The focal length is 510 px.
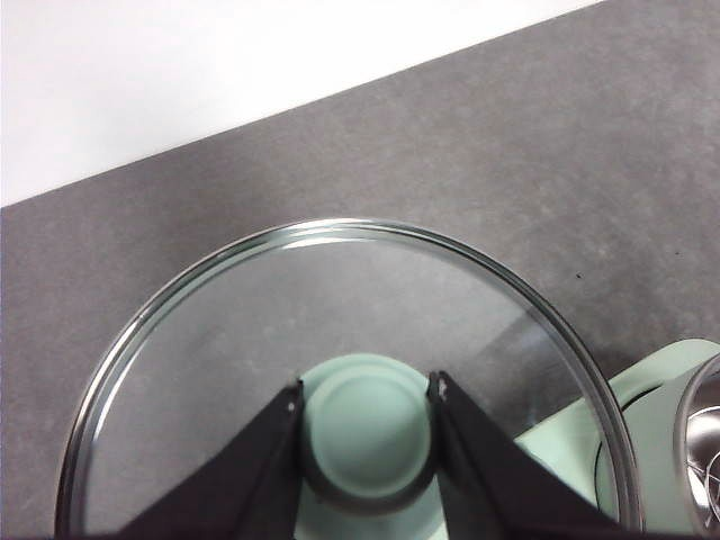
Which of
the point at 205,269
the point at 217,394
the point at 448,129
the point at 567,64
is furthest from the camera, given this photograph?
the point at 567,64

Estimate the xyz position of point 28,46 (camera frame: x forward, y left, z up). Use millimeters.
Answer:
(340, 227, 149)

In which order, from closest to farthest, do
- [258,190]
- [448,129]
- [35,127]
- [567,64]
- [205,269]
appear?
[205,269], [35,127], [258,190], [448,129], [567,64]

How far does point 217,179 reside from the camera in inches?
18.73

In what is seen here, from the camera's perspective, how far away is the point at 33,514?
1.108 feet

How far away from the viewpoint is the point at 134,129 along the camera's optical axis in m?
0.45

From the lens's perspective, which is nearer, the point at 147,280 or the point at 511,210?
the point at 147,280

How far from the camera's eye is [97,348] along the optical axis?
39.3 centimetres

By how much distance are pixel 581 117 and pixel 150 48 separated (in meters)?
0.42

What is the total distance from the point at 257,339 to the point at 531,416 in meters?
0.21

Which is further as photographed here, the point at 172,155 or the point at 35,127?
the point at 172,155

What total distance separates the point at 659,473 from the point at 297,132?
41.0cm

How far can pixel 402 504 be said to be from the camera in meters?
0.10

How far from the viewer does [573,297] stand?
44.5 cm

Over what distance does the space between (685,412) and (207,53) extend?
0.41 metres

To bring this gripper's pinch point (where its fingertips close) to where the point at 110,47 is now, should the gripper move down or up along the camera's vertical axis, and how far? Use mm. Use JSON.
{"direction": "up", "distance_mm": 191}

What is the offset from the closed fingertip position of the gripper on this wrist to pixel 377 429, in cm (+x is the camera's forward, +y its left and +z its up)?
(-2.1, -0.1, -0.2)

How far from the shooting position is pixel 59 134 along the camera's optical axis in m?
0.41

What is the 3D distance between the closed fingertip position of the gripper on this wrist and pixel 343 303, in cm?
28.8

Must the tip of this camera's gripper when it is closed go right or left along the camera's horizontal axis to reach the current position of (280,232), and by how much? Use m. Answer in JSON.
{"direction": "left", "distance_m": 0.030}

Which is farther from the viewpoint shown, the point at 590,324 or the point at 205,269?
the point at 590,324

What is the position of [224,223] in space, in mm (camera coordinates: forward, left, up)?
(455, 128, 42)

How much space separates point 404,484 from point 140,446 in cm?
31.8

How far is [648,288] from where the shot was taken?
45.5cm

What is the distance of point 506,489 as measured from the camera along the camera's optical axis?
0.07 meters

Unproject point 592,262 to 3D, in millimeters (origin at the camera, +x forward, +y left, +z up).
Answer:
(462, -202, 7)

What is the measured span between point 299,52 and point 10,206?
11.29 inches
